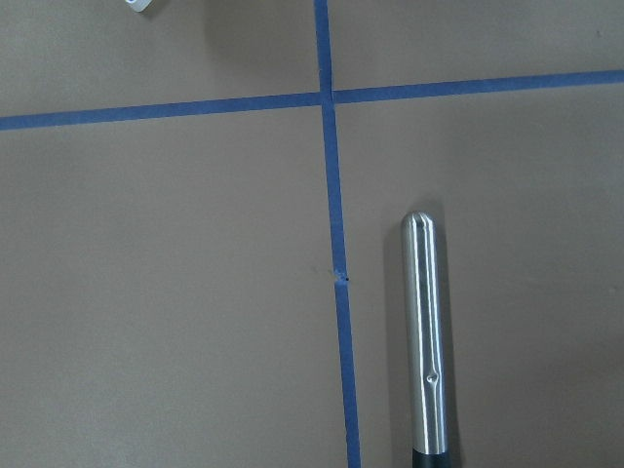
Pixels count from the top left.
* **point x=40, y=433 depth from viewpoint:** 351 millimetres
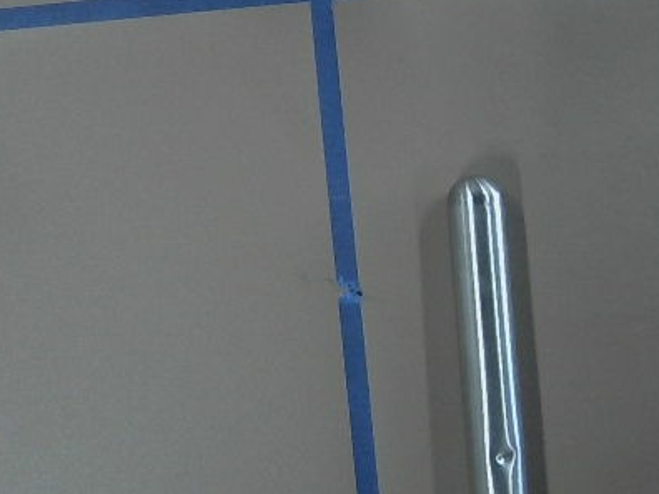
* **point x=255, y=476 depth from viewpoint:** 358 millimetres
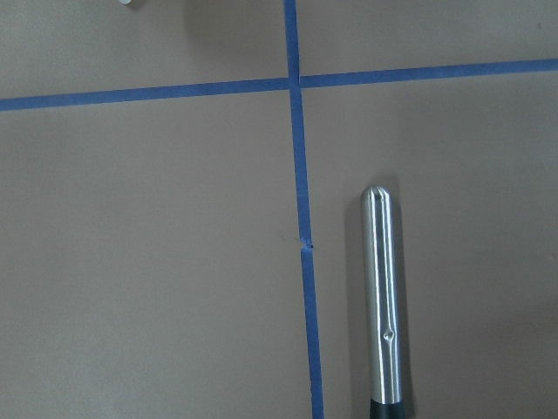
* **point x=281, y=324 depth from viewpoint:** 347 millimetres
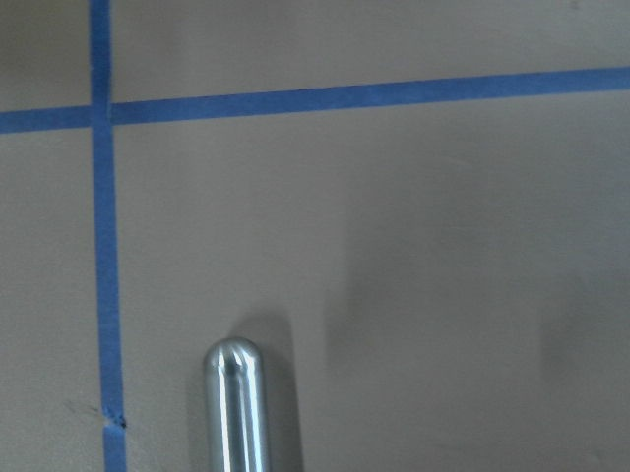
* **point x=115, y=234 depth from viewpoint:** 205 millimetres
